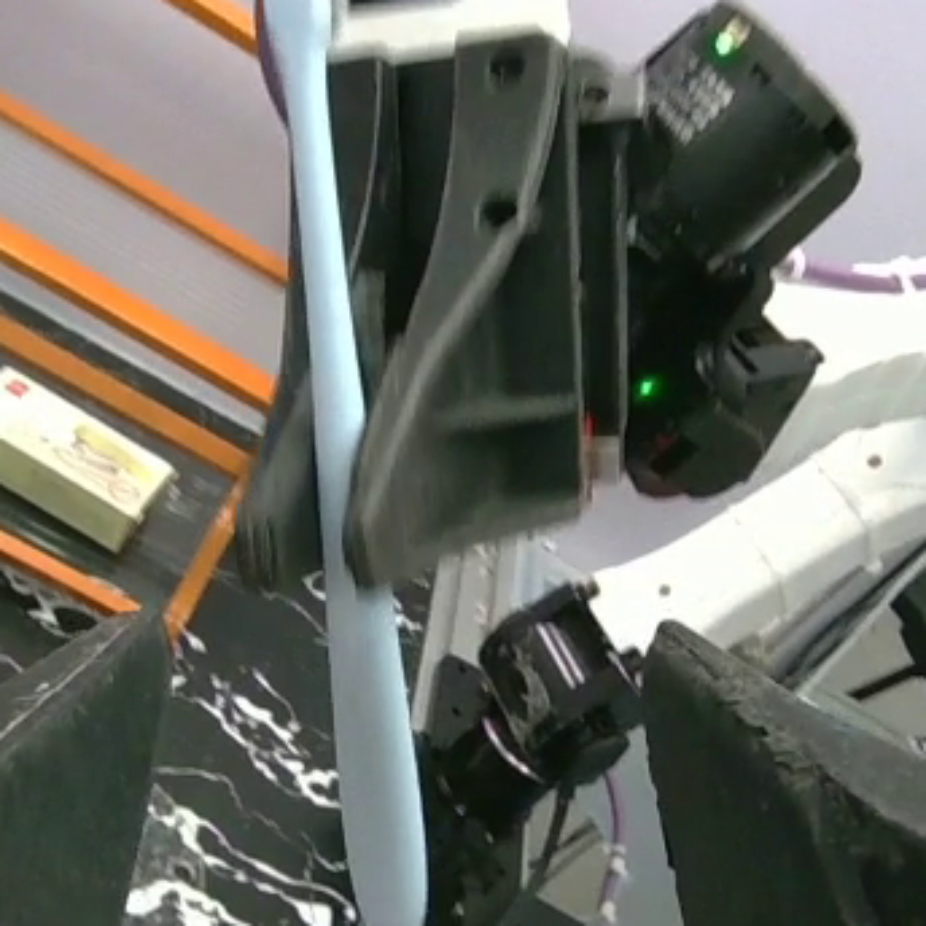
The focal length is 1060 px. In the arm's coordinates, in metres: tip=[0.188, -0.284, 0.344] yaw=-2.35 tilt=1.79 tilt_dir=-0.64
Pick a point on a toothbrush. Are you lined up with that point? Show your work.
Toothbrush: pixel (367, 666)
Where the gripper would land if lowered vertically: below the image
Gap right in the image ≈ 0.005 m
Gap up in the image ≈ 0.015 m
Image right, in the arm's axes = (cos(yaw), sin(yaw)) = (cos(-2.35), sin(-2.35)) = (-0.703, -0.711)
Image up, in the arm's axes = (-sin(yaw), cos(yaw)) = (0.711, -0.703)
Move = gap right * image right + gap up * image up = 0.005 * (-0.703, -0.711) + 0.015 * (0.711, -0.703) = (0.007, -0.014) m
Goal = tip + move = (0.188, -0.284) + (0.007, -0.014) = (0.195, -0.298) m
Length of the move = sqrt(0.007^2 + (-0.014)^2) = 0.016 m
Lined up (within 0.02 m)? 0.016 < 0.02, so yes
